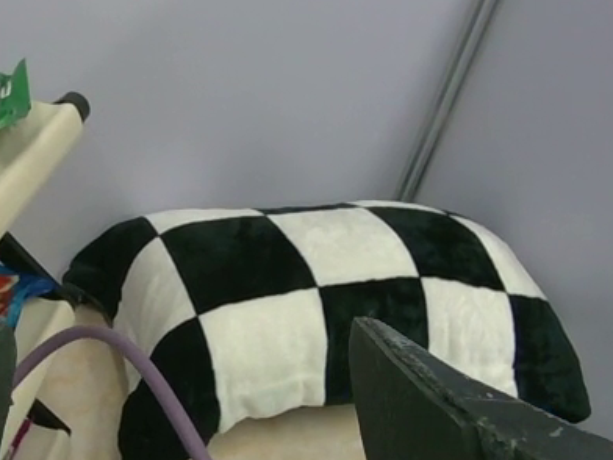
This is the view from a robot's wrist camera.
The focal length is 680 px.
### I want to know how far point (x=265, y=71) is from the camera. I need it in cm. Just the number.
94.3

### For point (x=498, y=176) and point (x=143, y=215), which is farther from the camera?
point (x=498, y=176)

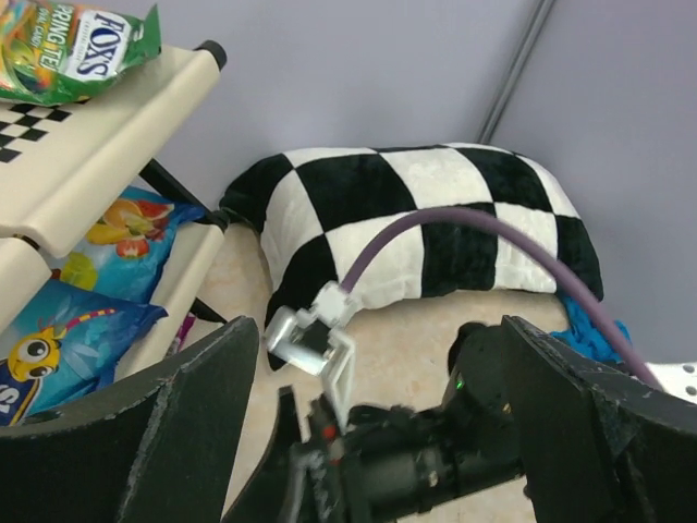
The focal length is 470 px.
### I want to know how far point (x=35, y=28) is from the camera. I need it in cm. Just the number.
33.3

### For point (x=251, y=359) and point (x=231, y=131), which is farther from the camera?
point (x=231, y=131)

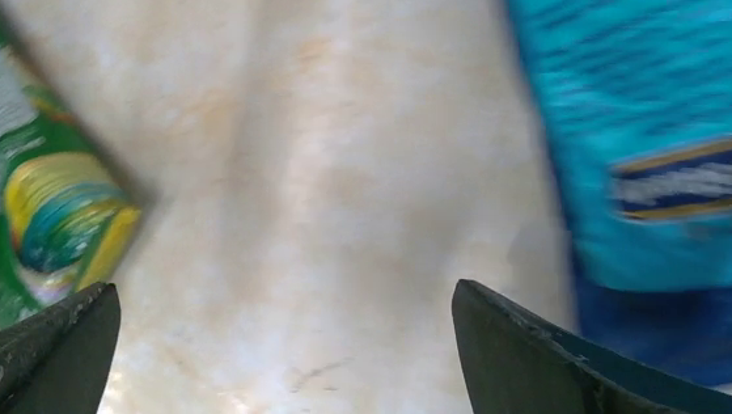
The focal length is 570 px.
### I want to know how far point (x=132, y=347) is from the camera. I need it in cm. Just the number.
25.6

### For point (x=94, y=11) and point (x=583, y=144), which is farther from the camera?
point (x=94, y=11)

